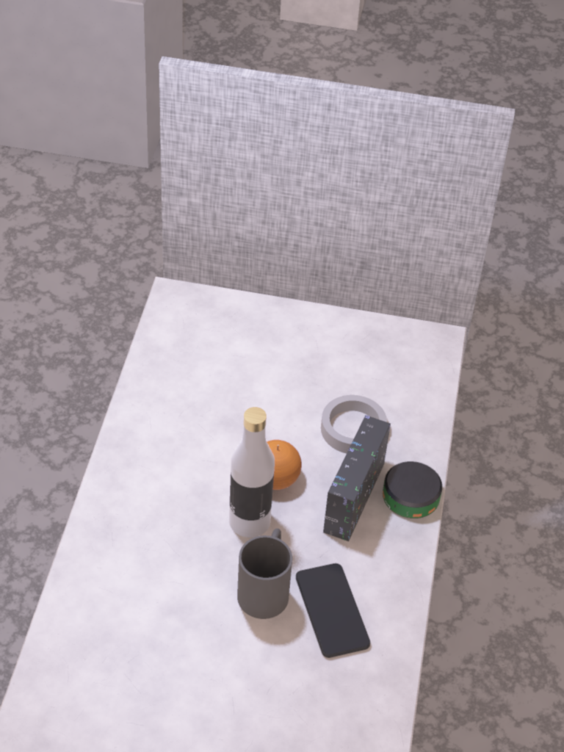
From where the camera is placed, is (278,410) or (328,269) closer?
(278,410)

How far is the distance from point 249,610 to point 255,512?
13.9 cm

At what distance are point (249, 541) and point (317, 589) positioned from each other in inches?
5.13

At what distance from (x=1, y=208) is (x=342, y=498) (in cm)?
202.3

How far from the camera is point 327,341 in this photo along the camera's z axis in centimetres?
225.9

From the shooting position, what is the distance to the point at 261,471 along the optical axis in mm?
1886

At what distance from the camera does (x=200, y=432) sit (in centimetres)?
211.7

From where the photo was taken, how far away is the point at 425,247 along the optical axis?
231.0cm

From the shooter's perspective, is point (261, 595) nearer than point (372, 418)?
Yes

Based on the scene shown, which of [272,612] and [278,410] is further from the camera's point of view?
[278,410]

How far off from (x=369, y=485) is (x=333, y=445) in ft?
0.376

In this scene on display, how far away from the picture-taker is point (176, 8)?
150.63 inches

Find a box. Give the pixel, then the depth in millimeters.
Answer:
[356,478], 1950 millimeters

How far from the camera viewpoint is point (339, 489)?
1935mm

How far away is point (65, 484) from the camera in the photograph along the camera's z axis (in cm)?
306.6

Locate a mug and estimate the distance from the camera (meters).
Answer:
(264, 565), 1.923 meters

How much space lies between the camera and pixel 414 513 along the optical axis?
79.22 inches

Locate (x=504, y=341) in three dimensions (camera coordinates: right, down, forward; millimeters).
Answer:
(547, -84, 3429)

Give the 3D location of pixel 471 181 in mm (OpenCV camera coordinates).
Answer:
(298, -306, 2193)
